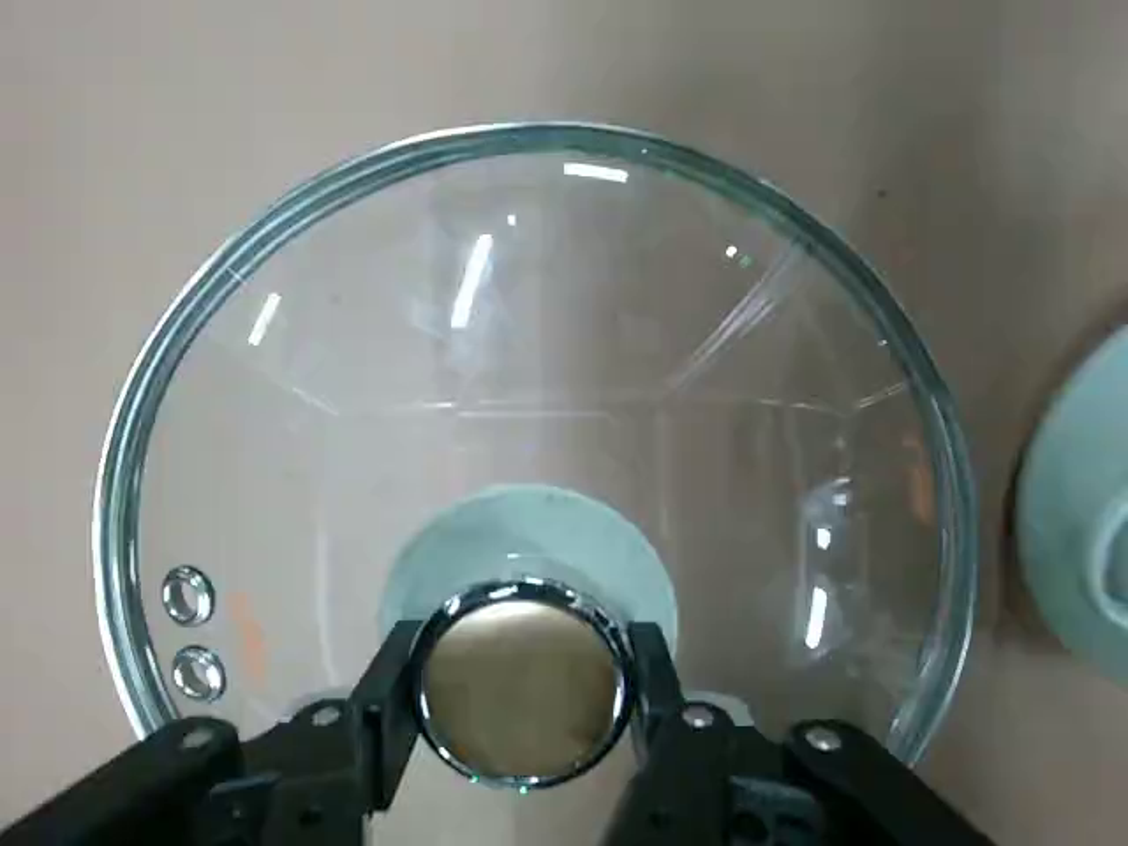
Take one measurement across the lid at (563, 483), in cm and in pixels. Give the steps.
Actual size ≈ 23.3 cm
Opposite edges: (99, 483), (970, 483)
Apparent size = 970 − 99 = 871 px
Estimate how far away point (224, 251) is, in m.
0.178
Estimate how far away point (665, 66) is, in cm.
35.0
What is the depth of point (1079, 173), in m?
0.359
